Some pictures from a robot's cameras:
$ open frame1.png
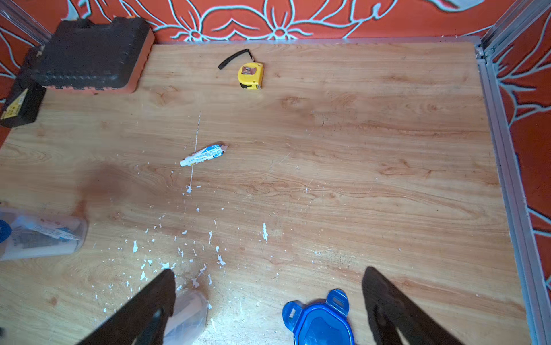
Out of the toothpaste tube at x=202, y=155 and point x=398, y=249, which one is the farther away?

toothpaste tube at x=202, y=155

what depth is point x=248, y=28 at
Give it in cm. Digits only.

48.5

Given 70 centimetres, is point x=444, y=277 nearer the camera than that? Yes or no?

Yes.

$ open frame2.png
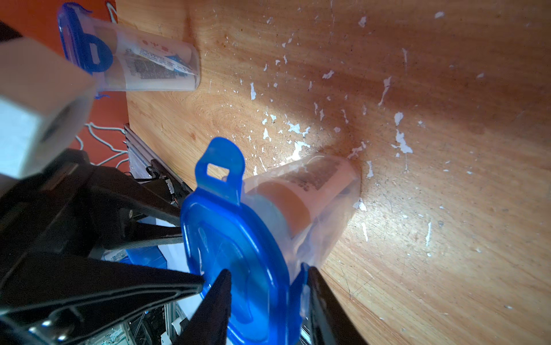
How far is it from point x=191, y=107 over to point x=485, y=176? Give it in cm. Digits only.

38.1

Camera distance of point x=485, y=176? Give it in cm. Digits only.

13.5

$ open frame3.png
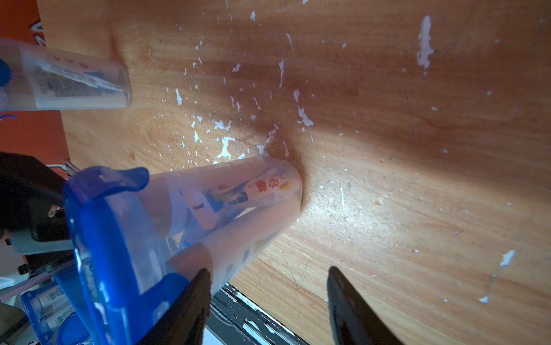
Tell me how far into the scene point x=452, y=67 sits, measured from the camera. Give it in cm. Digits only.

11.8

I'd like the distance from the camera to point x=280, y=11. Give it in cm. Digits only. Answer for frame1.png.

44.4

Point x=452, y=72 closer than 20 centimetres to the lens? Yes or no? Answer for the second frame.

Yes.

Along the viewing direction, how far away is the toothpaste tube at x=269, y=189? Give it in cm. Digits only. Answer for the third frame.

15.5

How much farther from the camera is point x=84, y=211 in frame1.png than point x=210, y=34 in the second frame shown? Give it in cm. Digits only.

13.1

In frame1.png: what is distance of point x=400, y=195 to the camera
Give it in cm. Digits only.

33.1

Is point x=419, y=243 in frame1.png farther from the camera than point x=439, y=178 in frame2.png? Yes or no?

Yes.

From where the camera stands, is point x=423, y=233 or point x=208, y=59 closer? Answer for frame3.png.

point x=423, y=233

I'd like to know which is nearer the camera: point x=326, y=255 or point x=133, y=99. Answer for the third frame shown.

point x=326, y=255

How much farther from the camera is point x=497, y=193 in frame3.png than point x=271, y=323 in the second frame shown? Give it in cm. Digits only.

3.1

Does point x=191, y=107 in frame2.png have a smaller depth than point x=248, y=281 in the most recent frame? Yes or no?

No.

